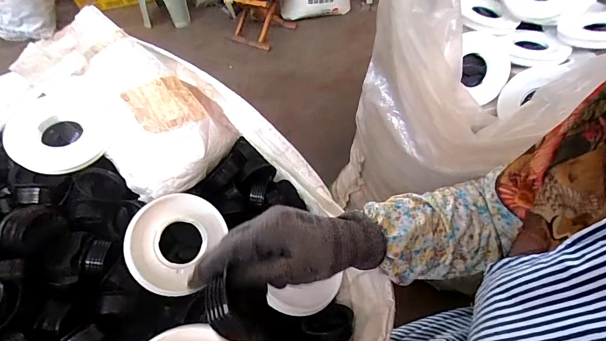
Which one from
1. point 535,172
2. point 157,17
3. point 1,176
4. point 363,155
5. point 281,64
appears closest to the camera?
point 535,172

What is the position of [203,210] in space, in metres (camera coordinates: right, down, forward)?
(-0.140, 0.056, 0.490)

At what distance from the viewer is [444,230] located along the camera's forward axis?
1.178ft

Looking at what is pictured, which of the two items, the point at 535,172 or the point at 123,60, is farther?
the point at 123,60

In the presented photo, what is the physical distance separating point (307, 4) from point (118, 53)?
1.688 m

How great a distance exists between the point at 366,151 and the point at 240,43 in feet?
4.791

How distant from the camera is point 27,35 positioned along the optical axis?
2.121 m

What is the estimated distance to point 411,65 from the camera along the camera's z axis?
0.502 m

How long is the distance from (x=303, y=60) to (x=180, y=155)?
1.566m

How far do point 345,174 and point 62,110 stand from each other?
2.230 ft

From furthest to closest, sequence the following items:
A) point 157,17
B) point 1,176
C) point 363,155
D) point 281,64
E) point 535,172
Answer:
1. point 157,17
2. point 281,64
3. point 363,155
4. point 1,176
5. point 535,172

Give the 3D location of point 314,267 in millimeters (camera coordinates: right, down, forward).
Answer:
(10, 84, 304)

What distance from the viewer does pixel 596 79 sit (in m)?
0.426

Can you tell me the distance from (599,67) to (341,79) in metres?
1.232

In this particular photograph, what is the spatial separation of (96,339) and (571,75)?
669 millimetres

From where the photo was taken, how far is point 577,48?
626mm

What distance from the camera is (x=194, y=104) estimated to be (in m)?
0.522

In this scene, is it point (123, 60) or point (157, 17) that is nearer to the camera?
point (123, 60)

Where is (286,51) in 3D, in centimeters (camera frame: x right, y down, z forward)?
(-9.3, -65.5, 192.1)

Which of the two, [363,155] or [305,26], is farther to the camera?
[305,26]

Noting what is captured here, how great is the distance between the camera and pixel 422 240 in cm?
34.7

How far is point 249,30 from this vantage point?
6.526ft

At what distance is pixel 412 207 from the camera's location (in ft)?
1.166
